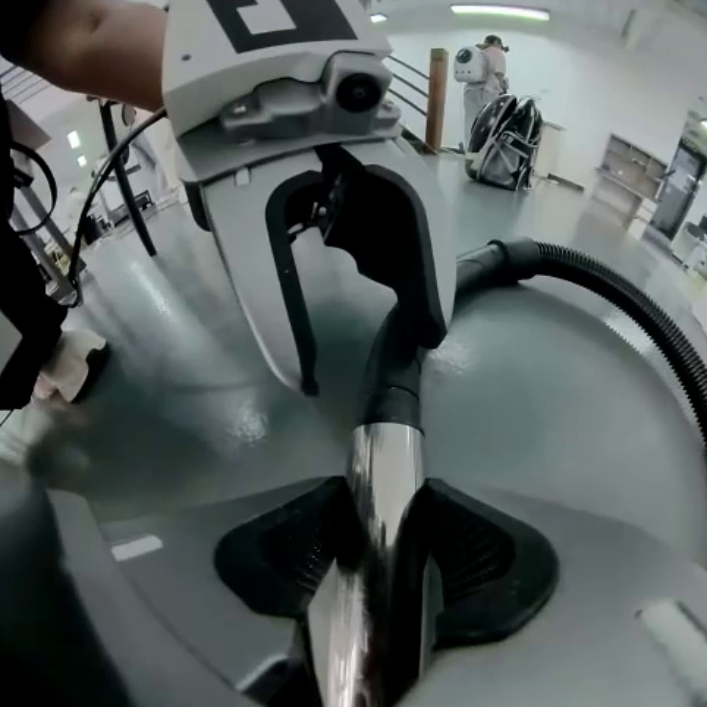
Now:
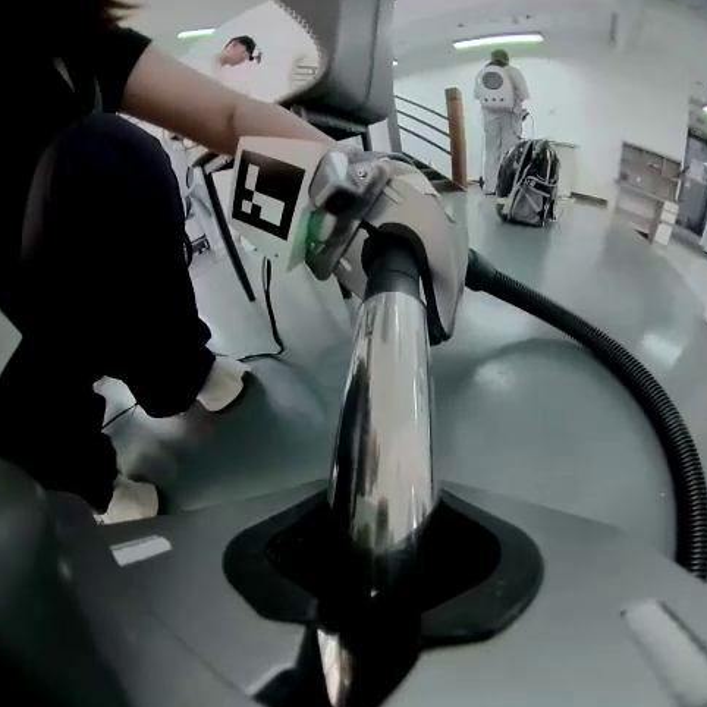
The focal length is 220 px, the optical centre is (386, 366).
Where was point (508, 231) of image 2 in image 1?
[476, 191]
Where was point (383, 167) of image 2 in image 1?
moved
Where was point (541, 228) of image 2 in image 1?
[514, 192]
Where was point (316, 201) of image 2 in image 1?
moved
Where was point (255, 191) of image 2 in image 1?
moved
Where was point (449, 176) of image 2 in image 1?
[422, 138]
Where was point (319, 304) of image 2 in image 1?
[210, 254]
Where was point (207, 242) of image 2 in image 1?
[149, 197]
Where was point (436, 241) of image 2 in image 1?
moved
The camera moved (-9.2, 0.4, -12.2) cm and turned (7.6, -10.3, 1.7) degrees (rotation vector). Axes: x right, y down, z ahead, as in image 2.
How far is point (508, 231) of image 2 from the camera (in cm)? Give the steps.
Match in image 1: (476, 191)
Lens distortion: too large to triangulate
Depth by eye ≈ 78.4 cm
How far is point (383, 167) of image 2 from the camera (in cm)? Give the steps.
Match in image 1: it moved, so can't triangulate
Depth by eye ≈ 10.7 cm
